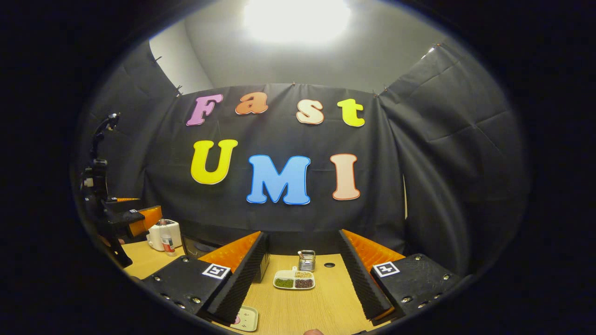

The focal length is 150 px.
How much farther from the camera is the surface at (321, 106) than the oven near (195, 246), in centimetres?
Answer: 49.3 cm
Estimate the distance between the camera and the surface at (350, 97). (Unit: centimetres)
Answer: 91.2 cm
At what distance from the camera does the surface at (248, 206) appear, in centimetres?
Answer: 73.0 cm
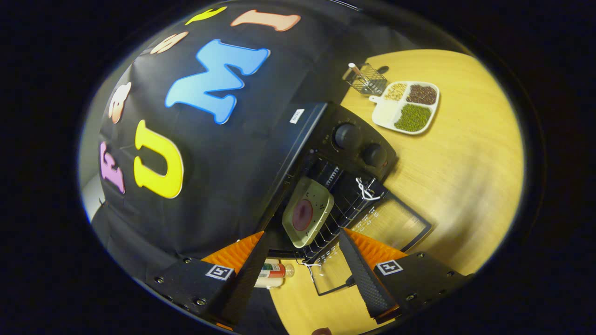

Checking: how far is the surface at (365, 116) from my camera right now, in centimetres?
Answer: 35.0 cm
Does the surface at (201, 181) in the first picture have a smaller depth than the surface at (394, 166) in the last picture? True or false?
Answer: false
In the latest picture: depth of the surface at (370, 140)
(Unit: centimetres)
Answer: 19.4 cm
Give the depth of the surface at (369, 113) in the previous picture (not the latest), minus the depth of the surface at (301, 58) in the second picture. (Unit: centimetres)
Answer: 53.8 cm
